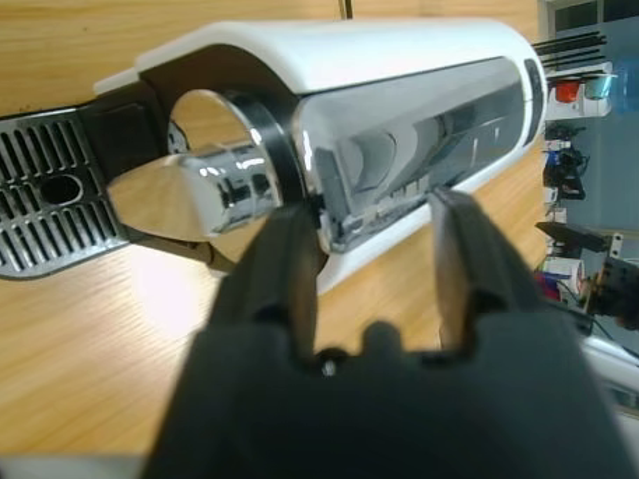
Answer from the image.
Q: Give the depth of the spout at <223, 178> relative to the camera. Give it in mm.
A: 131 millimeters
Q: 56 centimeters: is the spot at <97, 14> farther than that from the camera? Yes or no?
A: no
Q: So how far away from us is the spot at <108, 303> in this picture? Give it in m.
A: 0.293 meters
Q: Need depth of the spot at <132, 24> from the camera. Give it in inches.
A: 11.1 inches
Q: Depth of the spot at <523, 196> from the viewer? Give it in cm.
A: 84.0 centimeters
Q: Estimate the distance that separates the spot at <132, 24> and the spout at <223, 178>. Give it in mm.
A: 214 millimeters
